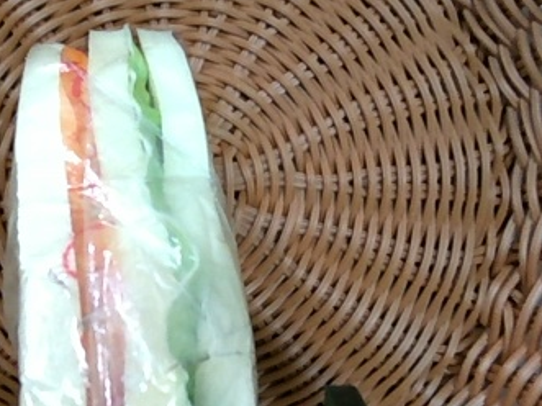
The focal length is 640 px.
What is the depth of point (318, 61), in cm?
21.2
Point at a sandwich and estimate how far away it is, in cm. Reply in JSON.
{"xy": [131, 336], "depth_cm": 12.7}
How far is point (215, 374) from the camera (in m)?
0.126
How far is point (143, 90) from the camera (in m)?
0.171
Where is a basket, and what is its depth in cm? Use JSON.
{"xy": [438, 90], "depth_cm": 20.7}
